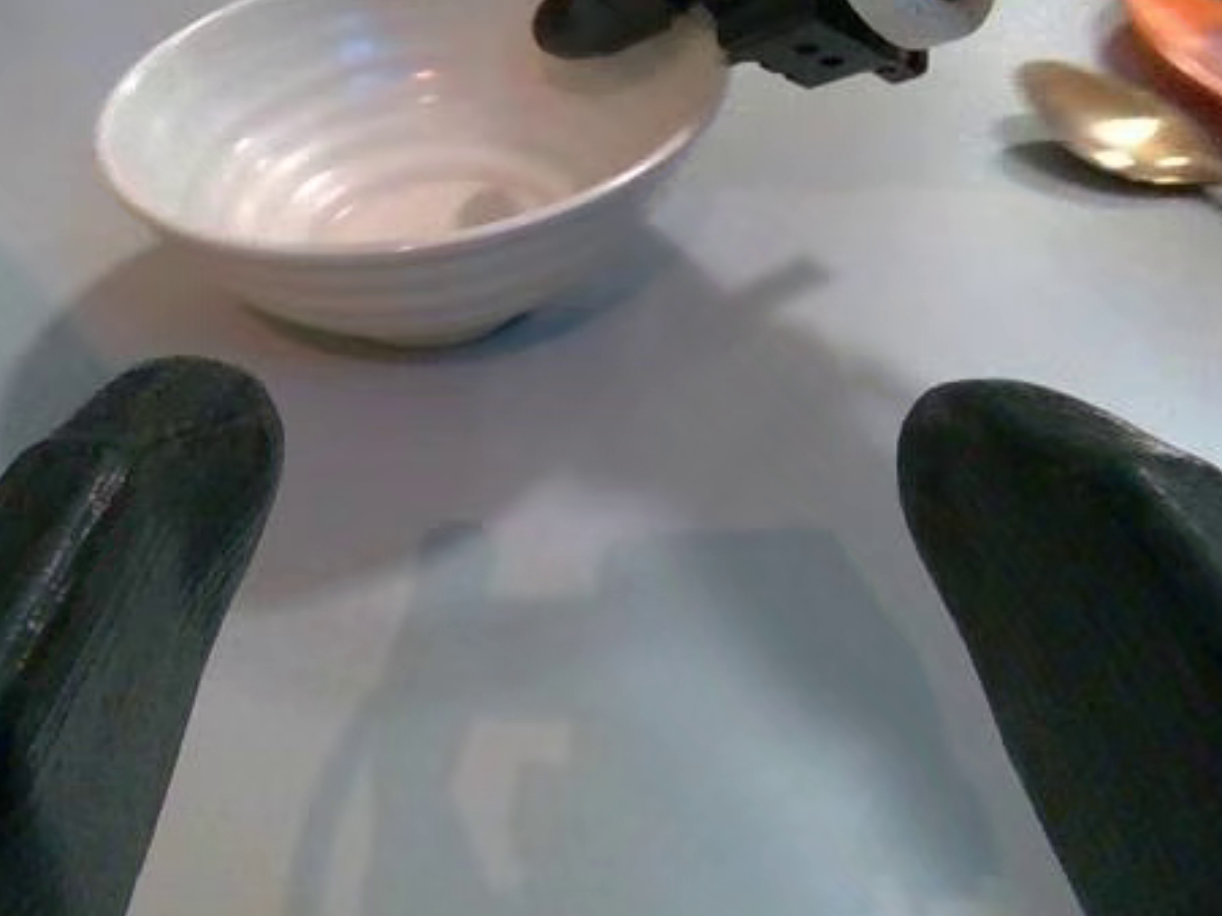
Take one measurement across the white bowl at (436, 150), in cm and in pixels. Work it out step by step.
Actual span: about 14.0 cm
Opposite edges: (98, 150), (681, 150)
Apparent span = 681 - 98 = 583 px
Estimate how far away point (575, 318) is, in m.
0.295
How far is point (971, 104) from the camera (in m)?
0.357
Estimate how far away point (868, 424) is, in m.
0.256
